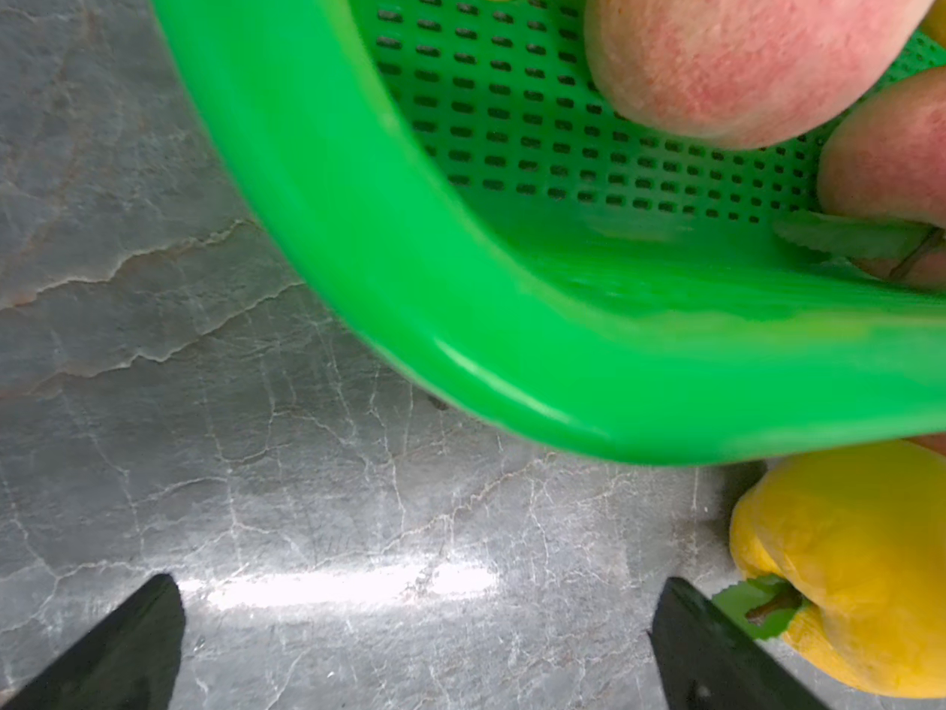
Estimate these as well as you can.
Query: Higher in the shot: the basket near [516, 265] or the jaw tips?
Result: The basket near [516, 265] is higher in the shot.
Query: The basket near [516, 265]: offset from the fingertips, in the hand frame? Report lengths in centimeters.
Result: Should be 1.1 centimetres to the right, 6.9 centimetres up and 1.2 centimetres back.
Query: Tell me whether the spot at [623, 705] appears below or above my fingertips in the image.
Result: The spot at [623, 705] appears below the fingertips in the image.
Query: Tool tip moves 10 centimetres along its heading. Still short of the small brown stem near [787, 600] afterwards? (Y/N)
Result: N
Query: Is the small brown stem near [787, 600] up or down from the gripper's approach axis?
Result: In gripper coordinates, the vertical direction toward the small brown stem near [787, 600] is down.
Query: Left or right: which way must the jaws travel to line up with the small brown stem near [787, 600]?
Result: That's right.
